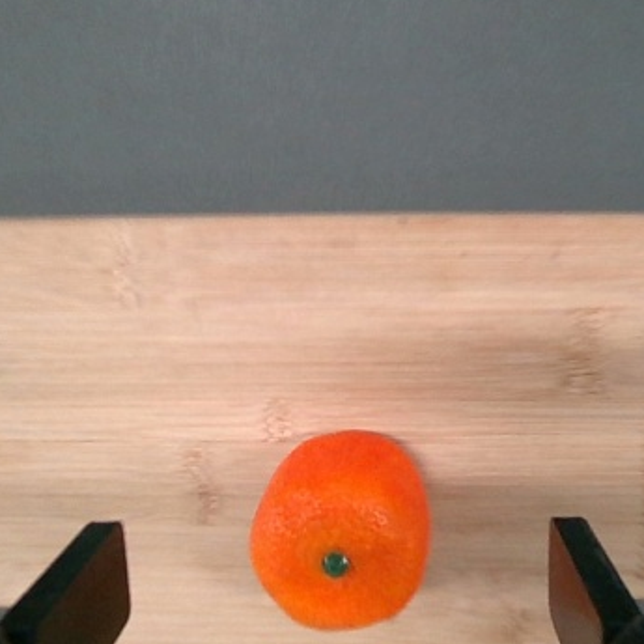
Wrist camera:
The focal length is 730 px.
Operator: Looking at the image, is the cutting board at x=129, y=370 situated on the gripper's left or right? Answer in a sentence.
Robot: From the hand's current position, the cutting board at x=129, y=370 is to the left.
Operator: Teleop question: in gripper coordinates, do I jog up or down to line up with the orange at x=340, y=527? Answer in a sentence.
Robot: In the end effector's frame, the vertical direction toward the orange at x=340, y=527 is down.
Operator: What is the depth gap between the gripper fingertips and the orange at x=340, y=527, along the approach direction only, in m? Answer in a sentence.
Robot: Moving straight along its axis, the tool tip reaches the level of the orange at x=340, y=527 after 0.081 m.
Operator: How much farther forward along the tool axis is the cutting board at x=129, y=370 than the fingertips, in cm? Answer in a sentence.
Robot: To be level with the cutting board at x=129, y=370, the gripper must still advance 13.4 cm.
